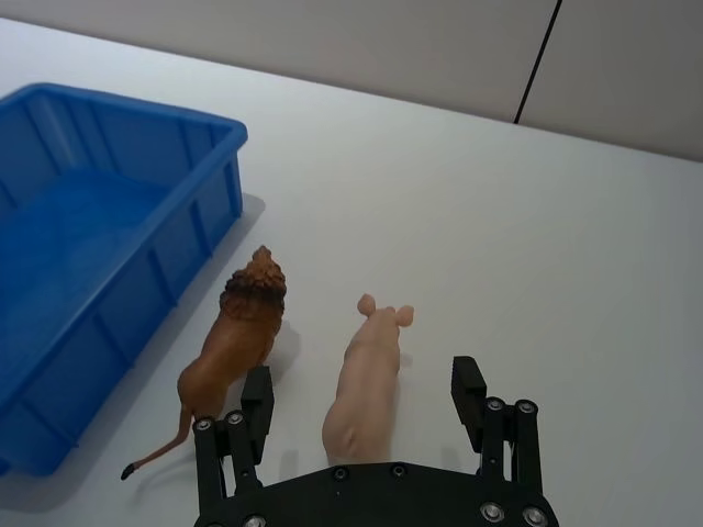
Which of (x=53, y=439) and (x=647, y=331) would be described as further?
(x=647, y=331)

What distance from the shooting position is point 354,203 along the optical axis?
36.6 cm

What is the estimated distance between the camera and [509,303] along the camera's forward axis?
0.300 m

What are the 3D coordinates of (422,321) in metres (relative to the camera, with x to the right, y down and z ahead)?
(0.048, 0.038, 0.285)

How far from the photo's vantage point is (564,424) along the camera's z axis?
24.0 cm

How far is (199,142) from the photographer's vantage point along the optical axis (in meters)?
0.320

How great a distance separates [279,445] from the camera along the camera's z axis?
0.224m

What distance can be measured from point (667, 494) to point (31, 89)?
47.9 centimetres

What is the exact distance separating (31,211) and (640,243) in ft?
1.586

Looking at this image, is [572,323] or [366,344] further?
[572,323]

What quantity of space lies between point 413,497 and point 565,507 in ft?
0.499

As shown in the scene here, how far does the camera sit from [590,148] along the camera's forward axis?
45.5cm

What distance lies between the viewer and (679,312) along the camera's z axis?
304mm

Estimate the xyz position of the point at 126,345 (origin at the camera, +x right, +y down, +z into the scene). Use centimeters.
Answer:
(-12.2, 4.5, 23.6)

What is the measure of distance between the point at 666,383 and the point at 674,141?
0.313 meters

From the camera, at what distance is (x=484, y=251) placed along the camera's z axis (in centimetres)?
33.5

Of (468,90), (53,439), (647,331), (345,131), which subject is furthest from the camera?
(468,90)

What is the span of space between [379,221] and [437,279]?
7.3 centimetres

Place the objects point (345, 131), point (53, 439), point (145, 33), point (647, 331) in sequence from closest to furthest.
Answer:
point (53, 439), point (647, 331), point (345, 131), point (145, 33)

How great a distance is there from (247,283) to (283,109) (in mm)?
315

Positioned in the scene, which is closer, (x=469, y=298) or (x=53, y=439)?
(x=53, y=439)

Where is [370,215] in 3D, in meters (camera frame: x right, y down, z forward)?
(0.017, -0.040, 0.356)

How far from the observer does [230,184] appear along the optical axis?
0.312m
